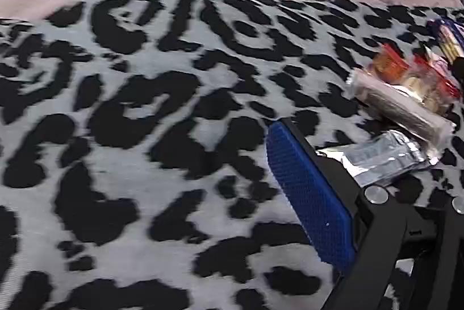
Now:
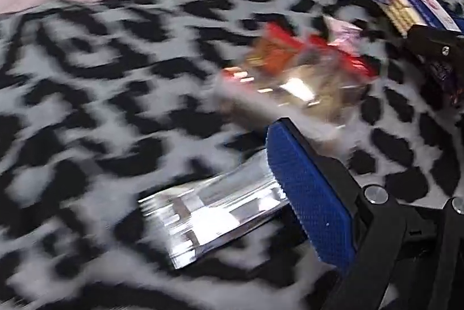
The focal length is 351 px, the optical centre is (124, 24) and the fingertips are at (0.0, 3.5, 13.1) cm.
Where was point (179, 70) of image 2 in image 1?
[322, 64]
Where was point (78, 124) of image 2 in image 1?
[245, 91]
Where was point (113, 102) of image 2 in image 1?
[273, 79]
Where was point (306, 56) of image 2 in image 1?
[414, 72]
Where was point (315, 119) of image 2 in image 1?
[427, 112]
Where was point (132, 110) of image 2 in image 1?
[292, 87]
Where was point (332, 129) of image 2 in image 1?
[438, 120]
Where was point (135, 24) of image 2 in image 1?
[288, 21]
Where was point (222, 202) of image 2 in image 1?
[362, 163]
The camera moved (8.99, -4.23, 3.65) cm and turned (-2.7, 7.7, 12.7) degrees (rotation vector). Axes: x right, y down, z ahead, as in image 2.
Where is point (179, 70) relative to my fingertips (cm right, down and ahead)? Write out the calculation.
Match in image 1: (322, 64)
Lens distortion: too large to triangulate
Depth by eye ≈ 22.8 cm
Right of the camera = (x − centre x) × depth / focal length = (179 − 124) × 22.8 / 351 = 3.6 cm
Down from the camera = (y − centre y) × depth / focal length = (70 − 24) × 22.8 / 351 = 3.0 cm
Offset = (right, down, depth) − fingertips = (3.6, 3.0, 22.8) − (0.0, 3.5, 13.1) = (3.6, -0.5, 9.7) cm
Between the fingers? no
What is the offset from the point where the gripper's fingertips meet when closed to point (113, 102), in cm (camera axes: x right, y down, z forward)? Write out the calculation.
Match in image 1: (273, 79)
Lens distortion: too large to triangulate
Depth by eye ≈ 21.8 cm
Right of the camera = (x − centre x) × depth / focal length = (113 − 124) × 21.8 / 351 = -0.7 cm
Down from the camera = (y − centre y) × depth / focal length = (102 − 24) × 21.8 / 351 = 4.8 cm
Offset = (right, down, depth) − fingertips = (-0.7, 4.8, 21.8) − (0.0, 3.5, 13.1) = (-0.7, 1.3, 8.7) cm
Between the fingers? no
